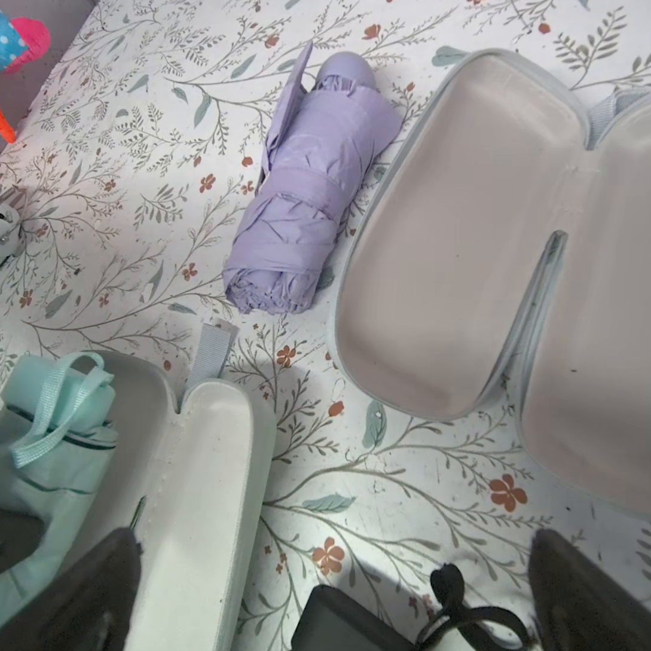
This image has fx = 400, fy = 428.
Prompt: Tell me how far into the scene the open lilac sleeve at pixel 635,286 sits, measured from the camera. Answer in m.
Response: That's 0.186 meters.

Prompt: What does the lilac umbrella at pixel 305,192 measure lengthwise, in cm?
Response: My estimate is 17.1 centimeters.

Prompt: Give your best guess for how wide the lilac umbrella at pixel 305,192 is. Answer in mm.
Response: The lilac umbrella at pixel 305,192: about 65 millimeters.

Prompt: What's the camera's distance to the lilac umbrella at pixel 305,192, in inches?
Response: Around 9.1 inches.

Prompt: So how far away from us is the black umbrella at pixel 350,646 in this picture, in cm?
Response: About 15.8 centimeters from the camera.

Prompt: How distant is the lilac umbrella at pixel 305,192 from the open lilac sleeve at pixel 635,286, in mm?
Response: ~171 millimeters

